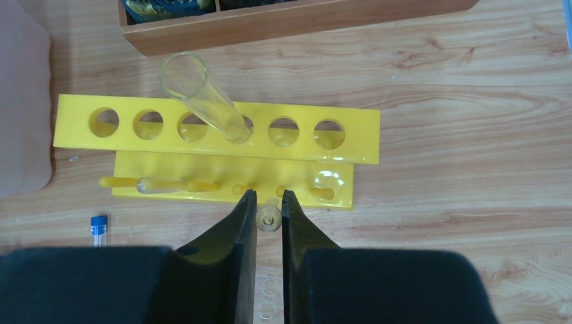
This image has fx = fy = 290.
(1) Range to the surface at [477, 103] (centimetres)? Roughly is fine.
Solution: 30 centimetres
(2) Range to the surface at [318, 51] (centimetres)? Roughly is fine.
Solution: 30 centimetres
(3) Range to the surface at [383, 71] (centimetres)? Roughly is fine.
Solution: 30 centimetres
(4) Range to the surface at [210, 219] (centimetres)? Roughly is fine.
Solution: 29 centimetres
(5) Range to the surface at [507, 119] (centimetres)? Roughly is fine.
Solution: 29 centimetres
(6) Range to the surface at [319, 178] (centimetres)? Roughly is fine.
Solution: 28 centimetres
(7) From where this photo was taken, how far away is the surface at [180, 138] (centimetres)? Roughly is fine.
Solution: 20 centimetres
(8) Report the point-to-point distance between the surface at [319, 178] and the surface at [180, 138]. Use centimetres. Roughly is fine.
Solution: 13 centimetres
